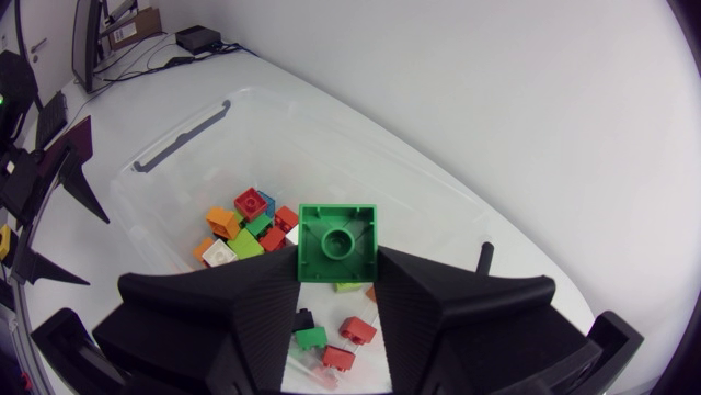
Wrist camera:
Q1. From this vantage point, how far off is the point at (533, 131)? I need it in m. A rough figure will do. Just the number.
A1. 0.31

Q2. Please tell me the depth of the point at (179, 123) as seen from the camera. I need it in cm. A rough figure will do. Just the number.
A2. 20

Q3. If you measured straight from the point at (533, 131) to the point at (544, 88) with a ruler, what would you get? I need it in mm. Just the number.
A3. 77

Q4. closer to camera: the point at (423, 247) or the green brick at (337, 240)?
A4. green brick at (337, 240)

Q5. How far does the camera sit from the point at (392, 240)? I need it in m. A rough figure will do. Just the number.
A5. 0.26

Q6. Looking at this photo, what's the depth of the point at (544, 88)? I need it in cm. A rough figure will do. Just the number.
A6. 26

